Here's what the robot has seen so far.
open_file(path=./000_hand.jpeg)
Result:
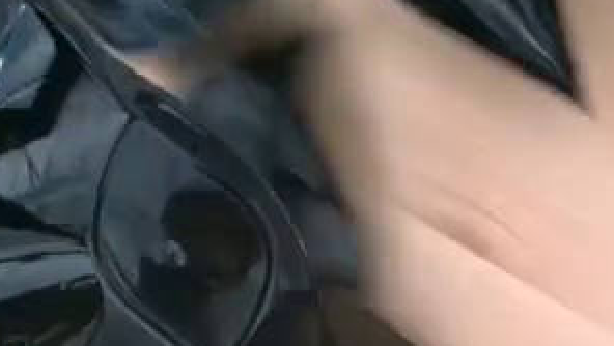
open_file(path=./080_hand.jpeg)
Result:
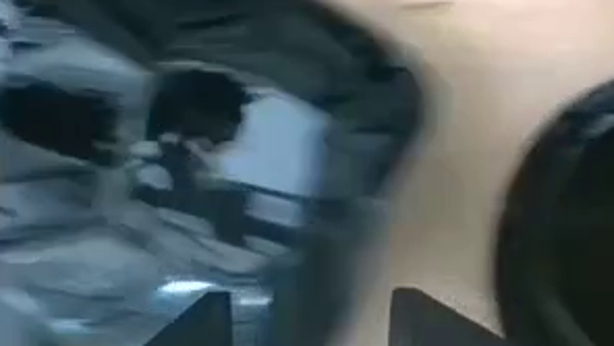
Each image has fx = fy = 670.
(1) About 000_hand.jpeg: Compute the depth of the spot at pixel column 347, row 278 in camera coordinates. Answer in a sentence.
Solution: Its depth is about 25 centimetres.
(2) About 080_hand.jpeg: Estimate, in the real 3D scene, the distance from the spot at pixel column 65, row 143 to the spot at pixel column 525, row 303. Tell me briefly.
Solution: Close to 9 centimetres.
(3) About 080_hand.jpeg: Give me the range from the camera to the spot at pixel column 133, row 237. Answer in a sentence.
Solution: The depth is 12 centimetres.
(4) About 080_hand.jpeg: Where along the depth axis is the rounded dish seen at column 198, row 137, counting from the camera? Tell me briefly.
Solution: About 11 centimetres.
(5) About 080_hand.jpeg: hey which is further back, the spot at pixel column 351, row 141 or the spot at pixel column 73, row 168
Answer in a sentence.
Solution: I'd go with the spot at pixel column 73, row 168.
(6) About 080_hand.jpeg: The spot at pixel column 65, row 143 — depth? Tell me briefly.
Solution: 13 centimetres, roughly.
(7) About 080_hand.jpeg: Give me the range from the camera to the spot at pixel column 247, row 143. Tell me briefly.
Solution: Close to 11 centimetres.
